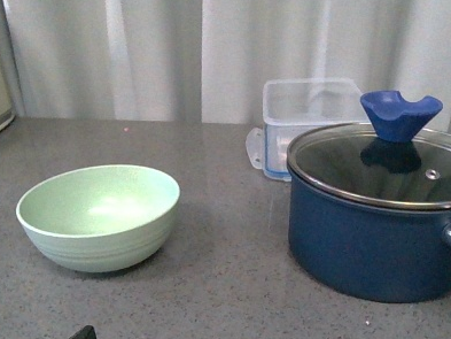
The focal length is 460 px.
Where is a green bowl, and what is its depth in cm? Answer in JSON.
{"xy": [100, 218], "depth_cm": 44.2}
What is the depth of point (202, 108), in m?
0.74
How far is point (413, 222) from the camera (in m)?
0.31
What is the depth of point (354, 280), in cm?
34.9
